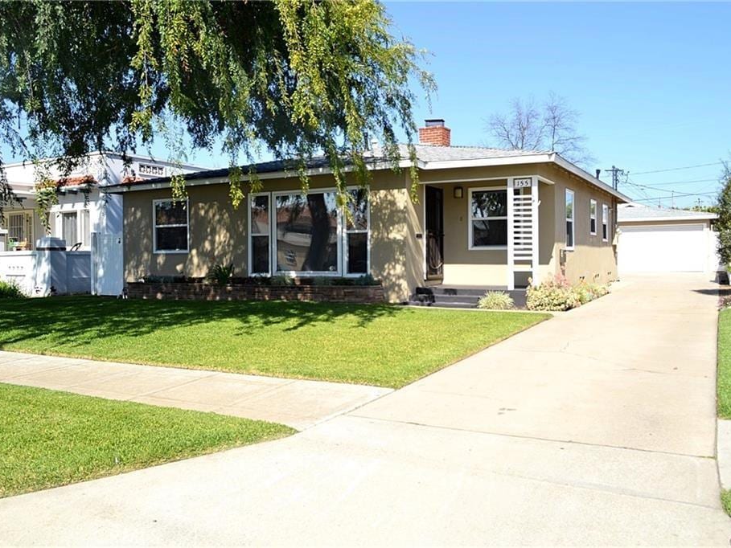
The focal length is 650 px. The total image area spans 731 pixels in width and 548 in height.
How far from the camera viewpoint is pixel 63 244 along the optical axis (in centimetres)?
2047

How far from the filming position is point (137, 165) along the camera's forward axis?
2430cm

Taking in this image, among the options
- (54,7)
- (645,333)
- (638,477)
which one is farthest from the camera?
(645,333)

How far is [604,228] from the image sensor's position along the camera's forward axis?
2236 centimetres

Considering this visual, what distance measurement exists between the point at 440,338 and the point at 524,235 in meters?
5.68

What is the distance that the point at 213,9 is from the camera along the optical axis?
9.52m

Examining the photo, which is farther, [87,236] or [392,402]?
[87,236]

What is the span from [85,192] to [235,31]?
22.9ft

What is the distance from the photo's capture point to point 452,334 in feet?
34.3

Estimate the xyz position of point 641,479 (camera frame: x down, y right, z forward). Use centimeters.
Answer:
(140, 188, 450)

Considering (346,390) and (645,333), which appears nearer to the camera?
(346,390)

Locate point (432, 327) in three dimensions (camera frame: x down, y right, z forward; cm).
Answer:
(91, 114, 1119)

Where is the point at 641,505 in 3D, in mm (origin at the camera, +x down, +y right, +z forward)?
(1434, 1704, 4068)

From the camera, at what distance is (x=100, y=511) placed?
401 cm

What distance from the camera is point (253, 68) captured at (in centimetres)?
1016

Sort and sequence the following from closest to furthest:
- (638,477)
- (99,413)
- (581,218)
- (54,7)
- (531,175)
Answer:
(638,477) < (99,413) < (54,7) < (531,175) < (581,218)

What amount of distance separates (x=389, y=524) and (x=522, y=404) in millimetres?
2992

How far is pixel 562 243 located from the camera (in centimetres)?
1637

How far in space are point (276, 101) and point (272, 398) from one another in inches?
226

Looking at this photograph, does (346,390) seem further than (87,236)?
No

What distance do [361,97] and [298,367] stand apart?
203 inches

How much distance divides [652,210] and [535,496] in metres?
31.9

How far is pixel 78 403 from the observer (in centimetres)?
642
